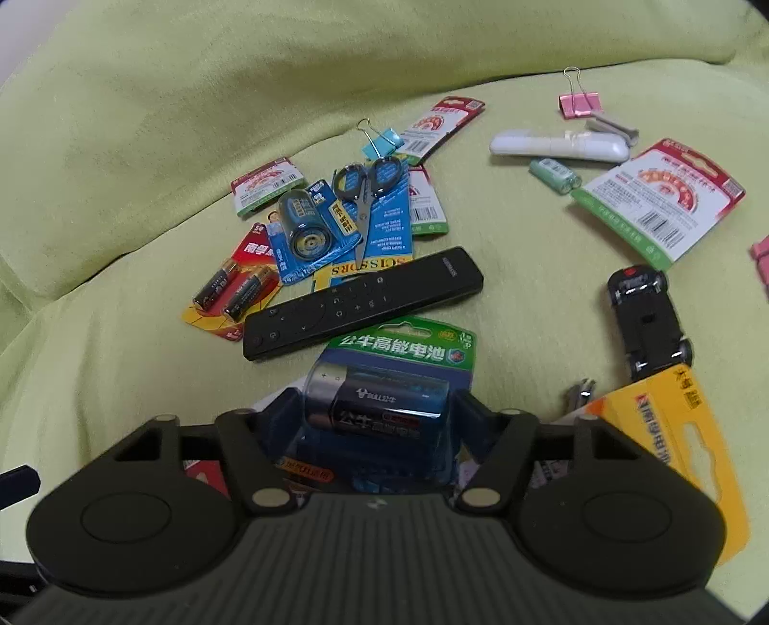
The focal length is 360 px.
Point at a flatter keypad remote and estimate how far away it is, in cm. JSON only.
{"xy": [366, 300], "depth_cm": 20.6}
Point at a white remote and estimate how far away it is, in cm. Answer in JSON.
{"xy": [591, 146], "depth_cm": 19.9}
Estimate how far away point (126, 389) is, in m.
0.24
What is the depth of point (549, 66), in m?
0.35
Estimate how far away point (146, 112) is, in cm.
32.4
